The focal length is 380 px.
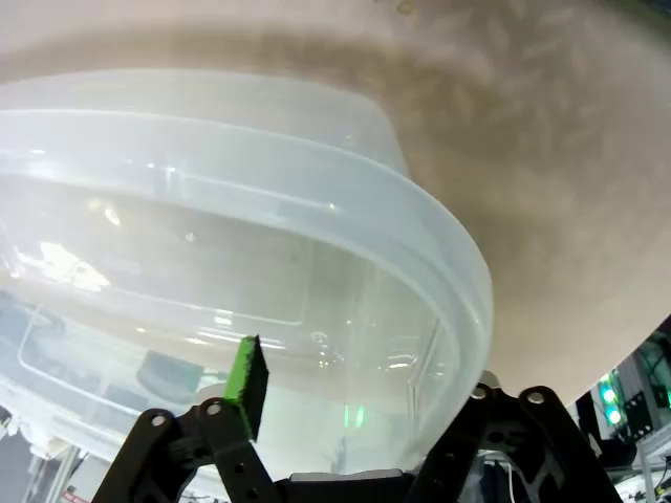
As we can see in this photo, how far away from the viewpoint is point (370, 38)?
0.111m

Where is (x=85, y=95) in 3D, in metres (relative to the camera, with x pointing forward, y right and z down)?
(0.132, -0.111, -0.072)

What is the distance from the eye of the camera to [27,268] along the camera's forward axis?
212 mm

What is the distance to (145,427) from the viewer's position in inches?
3.41

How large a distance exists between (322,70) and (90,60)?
101 mm

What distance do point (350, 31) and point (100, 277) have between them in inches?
7.62

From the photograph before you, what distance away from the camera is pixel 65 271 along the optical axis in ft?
0.669

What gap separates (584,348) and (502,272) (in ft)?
0.326

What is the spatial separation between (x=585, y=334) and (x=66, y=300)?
1.128 ft

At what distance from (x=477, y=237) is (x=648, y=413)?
47.85 inches

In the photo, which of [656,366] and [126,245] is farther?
[656,366]

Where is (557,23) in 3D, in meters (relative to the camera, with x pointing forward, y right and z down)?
(0.095, 0.075, -0.080)

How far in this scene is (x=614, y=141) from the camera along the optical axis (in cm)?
11.8

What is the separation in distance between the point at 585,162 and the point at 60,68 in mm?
230

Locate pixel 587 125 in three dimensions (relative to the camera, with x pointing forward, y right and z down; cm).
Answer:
(11.7, 9.6, -5.1)

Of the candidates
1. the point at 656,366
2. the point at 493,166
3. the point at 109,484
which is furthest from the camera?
the point at 656,366

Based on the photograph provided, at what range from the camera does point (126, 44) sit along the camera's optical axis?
0.117 m

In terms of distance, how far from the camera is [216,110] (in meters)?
0.135

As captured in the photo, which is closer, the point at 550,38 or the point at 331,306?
the point at 550,38

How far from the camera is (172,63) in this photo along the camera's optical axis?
123mm

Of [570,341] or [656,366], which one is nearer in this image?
[570,341]

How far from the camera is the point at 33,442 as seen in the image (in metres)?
0.807

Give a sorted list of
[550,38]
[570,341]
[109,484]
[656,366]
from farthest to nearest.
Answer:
[656,366] > [570,341] > [550,38] > [109,484]
